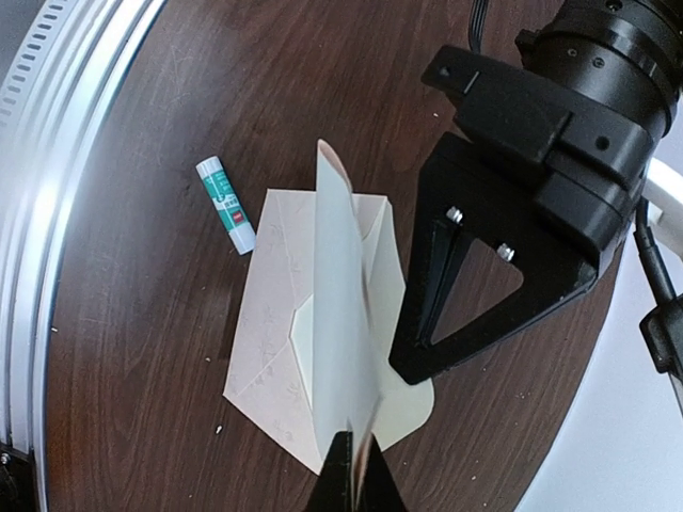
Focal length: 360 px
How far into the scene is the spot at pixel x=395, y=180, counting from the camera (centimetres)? roughly 33.7 cm
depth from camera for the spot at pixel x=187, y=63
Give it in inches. roughly 10.5 in
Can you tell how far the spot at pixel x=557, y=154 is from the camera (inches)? roughly 2.7 in
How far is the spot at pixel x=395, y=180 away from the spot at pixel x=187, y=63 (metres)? roughly 0.221 m
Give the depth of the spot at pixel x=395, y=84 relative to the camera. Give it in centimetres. roughly 32.6 cm
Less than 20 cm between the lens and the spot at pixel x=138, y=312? no
